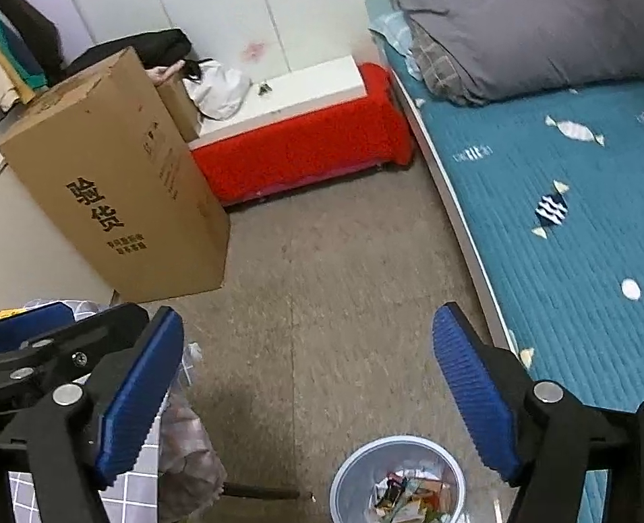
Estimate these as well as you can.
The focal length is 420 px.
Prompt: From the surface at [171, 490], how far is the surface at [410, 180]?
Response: 4.4ft

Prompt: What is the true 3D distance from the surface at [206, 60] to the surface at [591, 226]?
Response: 4.8ft

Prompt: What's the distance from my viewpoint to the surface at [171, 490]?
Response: 1.6ft

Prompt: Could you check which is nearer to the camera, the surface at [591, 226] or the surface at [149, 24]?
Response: The surface at [591, 226]

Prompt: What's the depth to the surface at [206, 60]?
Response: 4.9ft

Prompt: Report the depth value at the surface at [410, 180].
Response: 5.0ft

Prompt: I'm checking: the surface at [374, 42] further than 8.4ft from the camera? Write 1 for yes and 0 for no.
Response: 0

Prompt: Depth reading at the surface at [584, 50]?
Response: 2.8ft

